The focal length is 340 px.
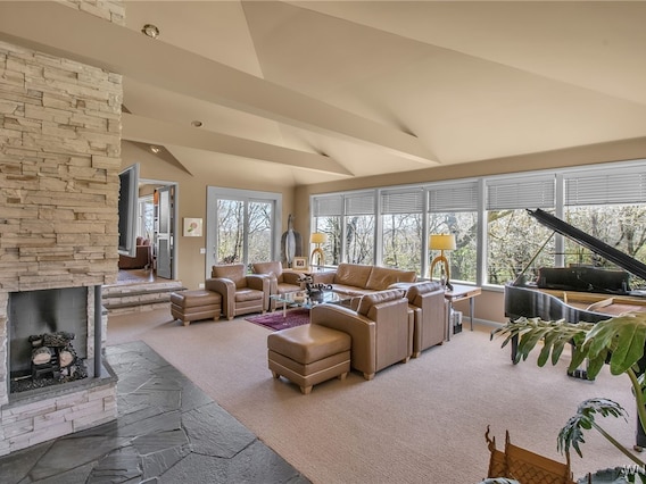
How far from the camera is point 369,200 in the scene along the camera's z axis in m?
7.95

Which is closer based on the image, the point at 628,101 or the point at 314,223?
the point at 628,101

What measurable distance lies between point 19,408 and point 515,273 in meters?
6.30

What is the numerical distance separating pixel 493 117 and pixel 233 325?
5009mm

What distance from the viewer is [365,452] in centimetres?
246

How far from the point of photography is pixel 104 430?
2.72 m

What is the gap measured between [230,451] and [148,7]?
4.16 meters

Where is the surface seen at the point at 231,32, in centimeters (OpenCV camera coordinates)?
(-108, -249, 407)

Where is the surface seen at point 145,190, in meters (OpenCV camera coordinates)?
(-5.34, -1.55, 10.35)

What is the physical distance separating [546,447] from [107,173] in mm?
4057

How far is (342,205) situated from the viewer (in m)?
8.56

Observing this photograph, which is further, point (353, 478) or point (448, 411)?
point (448, 411)

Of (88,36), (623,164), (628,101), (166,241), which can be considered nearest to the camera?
(88,36)

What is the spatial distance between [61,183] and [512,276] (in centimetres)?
612

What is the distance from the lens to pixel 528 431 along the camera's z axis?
2.72m

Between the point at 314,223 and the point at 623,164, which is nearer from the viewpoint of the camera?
the point at 623,164

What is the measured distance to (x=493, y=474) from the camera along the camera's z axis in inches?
57.6

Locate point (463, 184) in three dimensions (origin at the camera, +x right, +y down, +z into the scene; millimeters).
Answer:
(2592, -1056, 6249)

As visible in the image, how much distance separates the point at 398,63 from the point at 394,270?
3.80m

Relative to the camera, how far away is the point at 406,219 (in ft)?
23.8

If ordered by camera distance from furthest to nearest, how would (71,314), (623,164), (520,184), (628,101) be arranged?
(520,184), (623,164), (628,101), (71,314)

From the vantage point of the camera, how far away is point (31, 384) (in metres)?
2.70

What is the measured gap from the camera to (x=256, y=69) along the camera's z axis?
4.88 m
